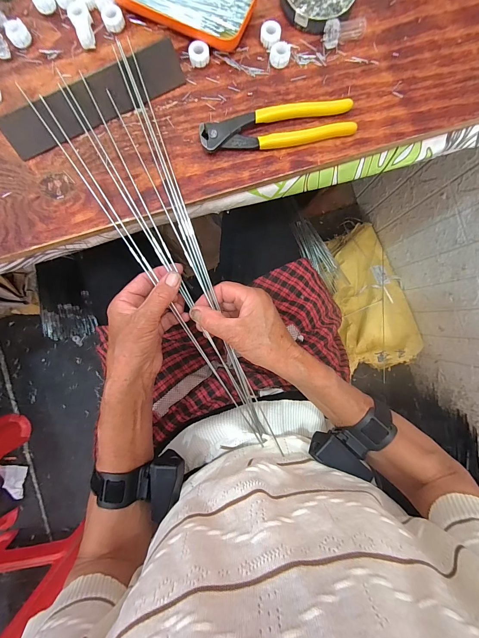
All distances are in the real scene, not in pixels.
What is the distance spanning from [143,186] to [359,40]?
289mm

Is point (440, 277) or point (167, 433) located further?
point (440, 277)

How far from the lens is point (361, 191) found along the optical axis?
1.03 metres

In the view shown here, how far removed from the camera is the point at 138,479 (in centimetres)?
31.2

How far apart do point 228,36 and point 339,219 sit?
2.831 feet

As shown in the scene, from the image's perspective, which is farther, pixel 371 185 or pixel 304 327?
pixel 371 185

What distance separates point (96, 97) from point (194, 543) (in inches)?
16.46

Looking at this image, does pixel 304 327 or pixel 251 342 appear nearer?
pixel 251 342

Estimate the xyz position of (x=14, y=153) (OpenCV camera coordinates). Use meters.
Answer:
(-0.240, -0.177, 0.303)

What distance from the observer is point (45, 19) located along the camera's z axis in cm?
31.0

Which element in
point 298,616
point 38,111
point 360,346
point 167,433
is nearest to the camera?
point 298,616

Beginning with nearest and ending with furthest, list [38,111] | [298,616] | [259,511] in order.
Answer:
[298,616]
[259,511]
[38,111]

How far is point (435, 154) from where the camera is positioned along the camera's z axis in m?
0.35

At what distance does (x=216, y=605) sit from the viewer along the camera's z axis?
171 millimetres

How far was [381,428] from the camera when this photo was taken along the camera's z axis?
0.30 meters

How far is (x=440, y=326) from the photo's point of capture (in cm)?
84.5

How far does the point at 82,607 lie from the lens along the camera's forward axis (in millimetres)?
227

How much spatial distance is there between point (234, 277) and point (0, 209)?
31.3 cm

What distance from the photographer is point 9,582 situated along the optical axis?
99.2cm

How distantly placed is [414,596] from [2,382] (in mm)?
1294

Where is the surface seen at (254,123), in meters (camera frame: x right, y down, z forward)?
(0.016, -0.211, 0.307)

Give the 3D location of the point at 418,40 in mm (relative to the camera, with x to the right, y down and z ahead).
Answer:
(202, -313, 319)

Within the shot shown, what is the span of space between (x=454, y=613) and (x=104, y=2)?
0.58m
